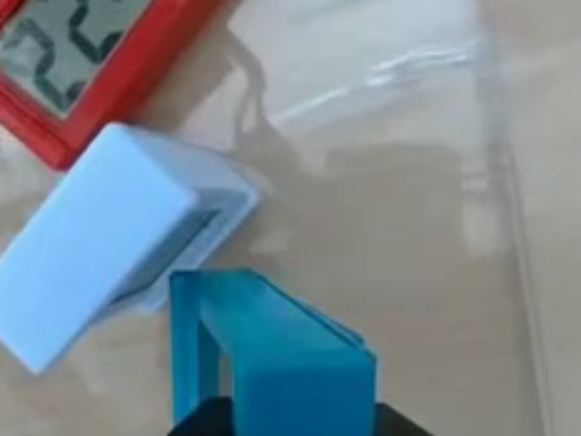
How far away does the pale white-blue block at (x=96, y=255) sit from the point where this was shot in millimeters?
111 mm.
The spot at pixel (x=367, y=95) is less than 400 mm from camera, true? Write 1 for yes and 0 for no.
1
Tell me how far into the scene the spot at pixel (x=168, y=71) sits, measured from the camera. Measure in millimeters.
174 mm.
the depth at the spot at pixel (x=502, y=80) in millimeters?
168 mm.
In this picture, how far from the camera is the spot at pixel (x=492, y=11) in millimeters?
168 mm.
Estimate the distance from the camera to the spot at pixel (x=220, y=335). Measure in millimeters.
102 mm.
